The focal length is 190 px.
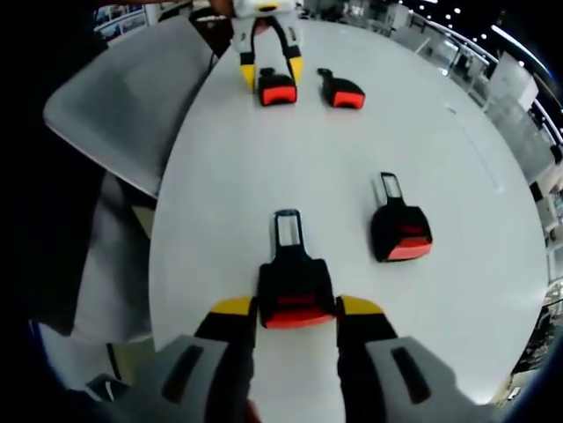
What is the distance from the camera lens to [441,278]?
0.442ft

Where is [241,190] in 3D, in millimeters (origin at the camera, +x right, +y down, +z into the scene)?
(-43, -23, 167)

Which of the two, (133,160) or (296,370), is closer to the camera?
(296,370)

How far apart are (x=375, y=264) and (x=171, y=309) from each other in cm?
17.9

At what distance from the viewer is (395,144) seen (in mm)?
203

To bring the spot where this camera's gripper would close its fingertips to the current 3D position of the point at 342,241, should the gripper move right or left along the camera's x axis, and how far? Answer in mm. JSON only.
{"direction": "right", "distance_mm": 42}

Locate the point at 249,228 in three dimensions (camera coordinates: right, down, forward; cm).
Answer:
(-3.2, 1.1, 15.3)

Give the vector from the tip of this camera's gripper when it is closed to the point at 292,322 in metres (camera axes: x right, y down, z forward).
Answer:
(-0.001, 0.003, -0.025)

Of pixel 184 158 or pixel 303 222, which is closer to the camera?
pixel 303 222

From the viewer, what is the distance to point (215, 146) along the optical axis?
190mm

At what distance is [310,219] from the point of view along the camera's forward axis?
0.517 ft

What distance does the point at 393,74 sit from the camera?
1.083 feet

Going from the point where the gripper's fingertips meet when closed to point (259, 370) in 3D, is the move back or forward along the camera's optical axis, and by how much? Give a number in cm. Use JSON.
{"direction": "back", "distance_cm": 2.0}

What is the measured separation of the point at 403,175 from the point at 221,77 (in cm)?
35.4

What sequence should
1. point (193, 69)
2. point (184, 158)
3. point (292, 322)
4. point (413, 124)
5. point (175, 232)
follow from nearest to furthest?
point (292, 322) < point (175, 232) < point (184, 158) < point (413, 124) < point (193, 69)

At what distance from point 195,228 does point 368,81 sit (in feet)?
1.31

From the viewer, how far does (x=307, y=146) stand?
7.53 inches

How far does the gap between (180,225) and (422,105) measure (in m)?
0.48

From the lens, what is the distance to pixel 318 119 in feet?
0.70

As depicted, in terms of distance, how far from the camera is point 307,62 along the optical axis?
30.7 centimetres

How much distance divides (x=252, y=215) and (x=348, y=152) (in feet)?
0.41

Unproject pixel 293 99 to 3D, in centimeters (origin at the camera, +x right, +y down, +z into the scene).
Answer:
(0.7, -15.4, 21.2)

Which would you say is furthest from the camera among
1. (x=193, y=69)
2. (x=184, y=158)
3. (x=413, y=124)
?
(x=193, y=69)

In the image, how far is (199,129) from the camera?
0.669ft

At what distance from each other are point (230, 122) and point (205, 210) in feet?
0.40

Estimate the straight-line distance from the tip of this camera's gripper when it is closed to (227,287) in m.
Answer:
0.05
